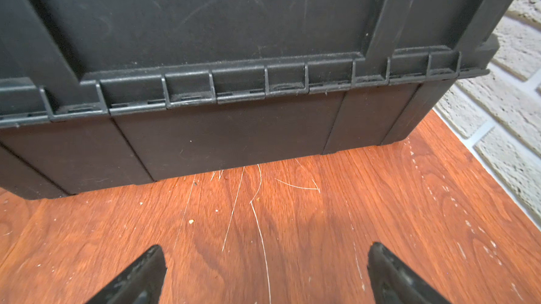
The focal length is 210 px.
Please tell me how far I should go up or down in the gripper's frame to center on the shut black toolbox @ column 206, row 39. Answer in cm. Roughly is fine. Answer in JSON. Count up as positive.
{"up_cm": 8}
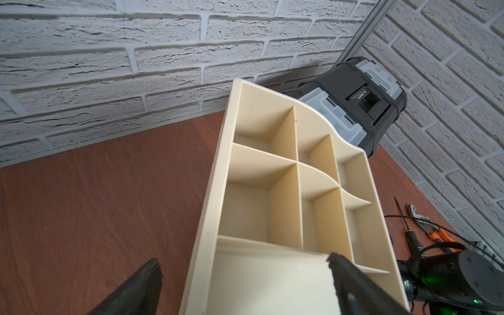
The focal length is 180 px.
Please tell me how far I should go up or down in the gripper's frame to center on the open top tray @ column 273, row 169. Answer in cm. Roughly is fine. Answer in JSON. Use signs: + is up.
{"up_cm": 1}
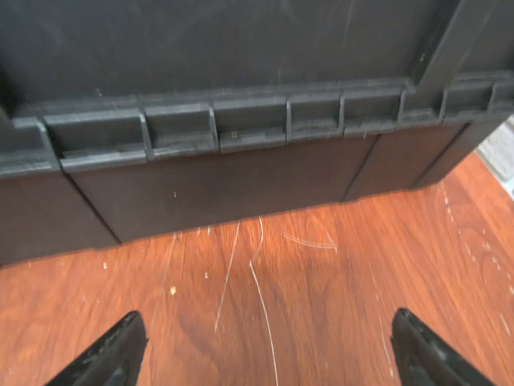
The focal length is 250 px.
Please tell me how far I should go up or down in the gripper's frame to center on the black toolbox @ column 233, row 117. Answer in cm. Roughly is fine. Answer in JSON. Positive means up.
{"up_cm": 6}
